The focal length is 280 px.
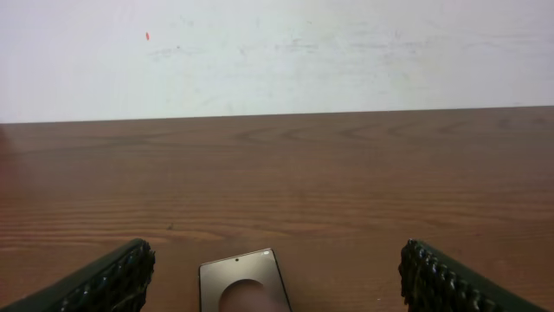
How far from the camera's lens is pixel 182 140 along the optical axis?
508mm

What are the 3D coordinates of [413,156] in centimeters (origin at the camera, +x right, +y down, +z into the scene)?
(22.1, 0.0, 46.1)

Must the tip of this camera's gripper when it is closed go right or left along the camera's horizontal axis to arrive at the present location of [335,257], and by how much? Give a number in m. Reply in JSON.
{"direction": "right", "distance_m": 0.059}

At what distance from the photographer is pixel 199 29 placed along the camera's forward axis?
516mm

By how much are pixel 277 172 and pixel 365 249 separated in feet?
0.561

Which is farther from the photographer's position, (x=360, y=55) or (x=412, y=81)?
(x=412, y=81)

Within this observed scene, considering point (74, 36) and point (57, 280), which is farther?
point (74, 36)

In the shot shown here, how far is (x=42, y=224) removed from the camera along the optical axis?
33.3 cm

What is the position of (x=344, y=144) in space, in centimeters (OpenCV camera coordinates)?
(11.6, -2.1, 49.6)

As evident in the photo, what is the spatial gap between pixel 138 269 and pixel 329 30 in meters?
0.542

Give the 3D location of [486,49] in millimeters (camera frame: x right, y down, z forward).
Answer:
(433, -223, 581)

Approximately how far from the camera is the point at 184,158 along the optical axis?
1.505 feet

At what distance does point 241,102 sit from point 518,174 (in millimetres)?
488

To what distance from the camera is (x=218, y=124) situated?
1.853 feet

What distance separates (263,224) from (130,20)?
1.458ft

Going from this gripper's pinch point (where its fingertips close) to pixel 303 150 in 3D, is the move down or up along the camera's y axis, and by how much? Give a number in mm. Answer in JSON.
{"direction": "up", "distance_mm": 44}

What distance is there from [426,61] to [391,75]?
0.076 meters

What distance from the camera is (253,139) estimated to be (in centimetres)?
51.0

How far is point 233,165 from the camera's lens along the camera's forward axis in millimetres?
438

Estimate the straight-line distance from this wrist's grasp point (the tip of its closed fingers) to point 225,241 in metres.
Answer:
0.232

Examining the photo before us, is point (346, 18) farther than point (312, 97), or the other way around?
point (312, 97)

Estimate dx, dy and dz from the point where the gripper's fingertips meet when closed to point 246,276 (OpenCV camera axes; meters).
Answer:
(-0.030, 0.080, 0.172)

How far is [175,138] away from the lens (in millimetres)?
518

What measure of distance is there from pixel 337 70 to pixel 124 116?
0.451m

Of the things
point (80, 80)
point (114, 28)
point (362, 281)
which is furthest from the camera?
point (80, 80)

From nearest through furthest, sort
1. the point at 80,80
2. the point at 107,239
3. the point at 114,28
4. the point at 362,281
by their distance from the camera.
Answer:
the point at 362,281 → the point at 107,239 → the point at 114,28 → the point at 80,80

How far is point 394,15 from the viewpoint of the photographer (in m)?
0.532
